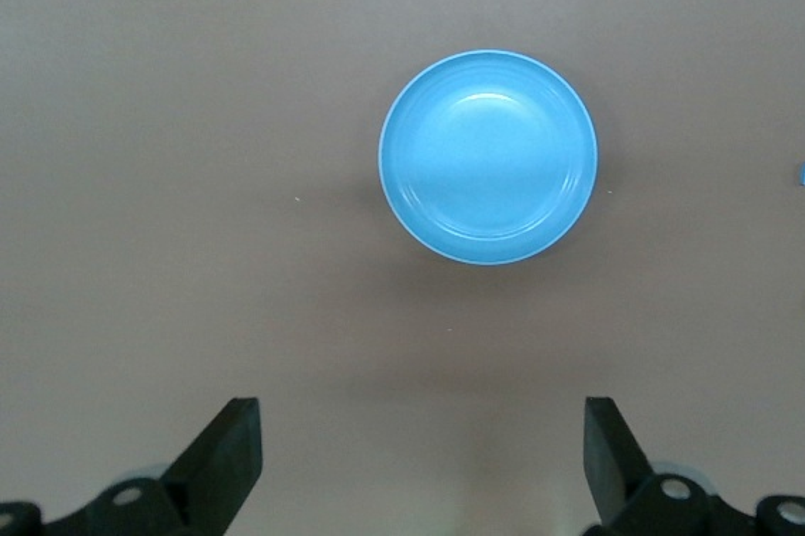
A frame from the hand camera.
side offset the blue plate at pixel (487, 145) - Right by 1.4in
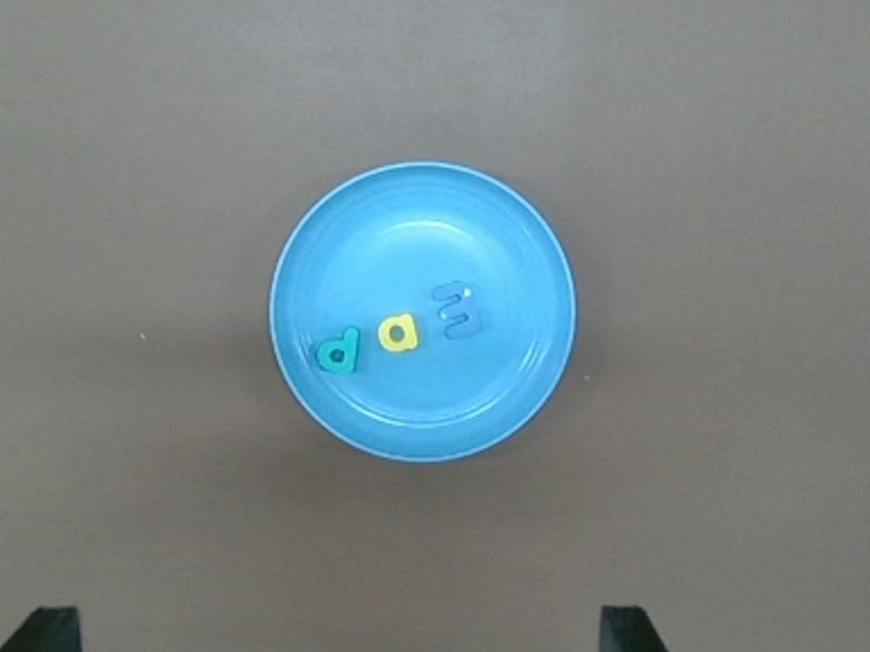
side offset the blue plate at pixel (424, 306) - Right by 1.0in
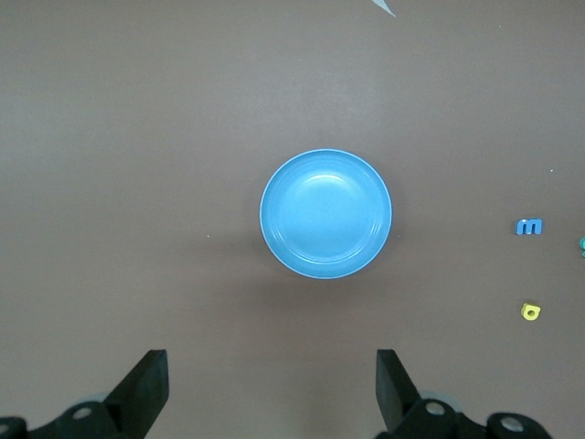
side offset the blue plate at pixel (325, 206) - Right by 2.2in
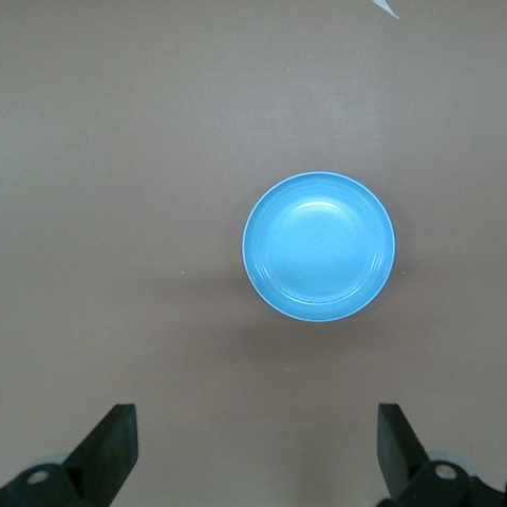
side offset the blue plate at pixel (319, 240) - Right by 2.2in
